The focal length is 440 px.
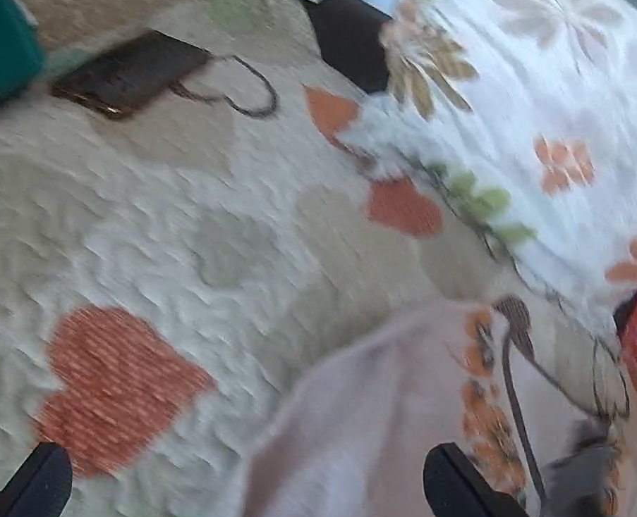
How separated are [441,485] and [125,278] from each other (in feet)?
0.643

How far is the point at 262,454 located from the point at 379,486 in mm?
92

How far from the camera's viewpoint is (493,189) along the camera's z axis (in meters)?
0.435

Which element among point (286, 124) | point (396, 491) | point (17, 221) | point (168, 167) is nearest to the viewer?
point (17, 221)

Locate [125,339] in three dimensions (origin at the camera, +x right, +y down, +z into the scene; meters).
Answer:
(-0.099, 0.041, 0.204)

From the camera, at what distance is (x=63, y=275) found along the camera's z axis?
0.667ft

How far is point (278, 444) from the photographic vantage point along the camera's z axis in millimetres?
191

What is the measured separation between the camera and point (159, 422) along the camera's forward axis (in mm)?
185

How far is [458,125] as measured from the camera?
17.10 inches

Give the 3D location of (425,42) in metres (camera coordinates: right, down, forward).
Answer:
(0.127, -0.245, 0.439)

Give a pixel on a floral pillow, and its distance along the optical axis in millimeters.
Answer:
(534, 84), 407 millimeters

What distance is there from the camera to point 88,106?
28.7cm

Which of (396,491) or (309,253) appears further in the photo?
(309,253)

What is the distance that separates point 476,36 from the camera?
0.418 metres

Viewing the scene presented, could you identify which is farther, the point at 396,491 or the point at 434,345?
the point at 434,345

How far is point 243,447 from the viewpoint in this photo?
20.3cm

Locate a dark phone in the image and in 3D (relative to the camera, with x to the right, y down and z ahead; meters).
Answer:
[130, 73], at (-0.155, -0.168, 0.330)

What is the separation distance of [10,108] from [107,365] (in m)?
0.220

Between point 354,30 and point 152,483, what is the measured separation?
0.575 meters
